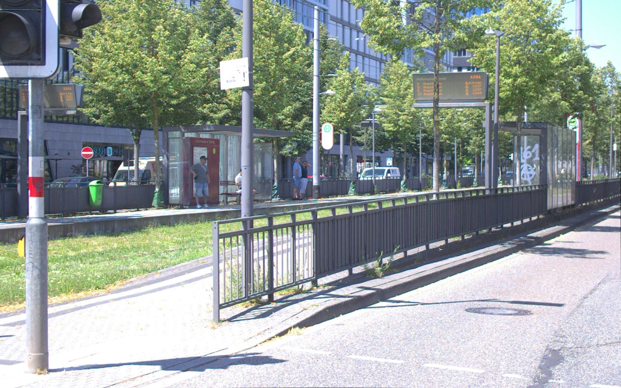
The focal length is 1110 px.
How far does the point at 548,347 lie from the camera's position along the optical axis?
1055 centimetres

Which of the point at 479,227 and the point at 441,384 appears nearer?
the point at 441,384

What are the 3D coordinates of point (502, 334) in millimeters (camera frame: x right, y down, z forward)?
(1992, 1473, 11388)

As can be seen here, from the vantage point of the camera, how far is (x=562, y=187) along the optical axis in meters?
32.7

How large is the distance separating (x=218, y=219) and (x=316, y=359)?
2209 cm

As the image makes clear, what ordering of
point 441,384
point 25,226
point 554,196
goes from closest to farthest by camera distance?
point 441,384 → point 25,226 → point 554,196

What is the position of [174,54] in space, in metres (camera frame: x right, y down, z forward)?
(-4.25, -4.29, 35.20)

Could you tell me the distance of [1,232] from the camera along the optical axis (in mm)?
23344

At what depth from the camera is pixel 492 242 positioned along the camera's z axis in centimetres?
2172

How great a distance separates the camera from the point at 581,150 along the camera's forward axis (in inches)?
1291

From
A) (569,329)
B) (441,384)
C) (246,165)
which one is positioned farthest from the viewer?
(246,165)

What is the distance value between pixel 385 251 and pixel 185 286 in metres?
2.85

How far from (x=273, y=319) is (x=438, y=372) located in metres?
2.87

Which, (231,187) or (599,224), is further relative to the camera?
(231,187)

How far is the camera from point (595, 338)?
37.3 feet

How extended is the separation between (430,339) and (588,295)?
525cm

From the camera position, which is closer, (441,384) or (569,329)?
(441,384)

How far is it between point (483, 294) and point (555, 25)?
56.3ft

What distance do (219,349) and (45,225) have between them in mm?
17494

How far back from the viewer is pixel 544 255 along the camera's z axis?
23183mm

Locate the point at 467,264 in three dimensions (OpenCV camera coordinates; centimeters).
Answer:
(266, 124, 1853)

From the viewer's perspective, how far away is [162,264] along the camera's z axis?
62.6 ft

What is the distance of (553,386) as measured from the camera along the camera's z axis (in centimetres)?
867
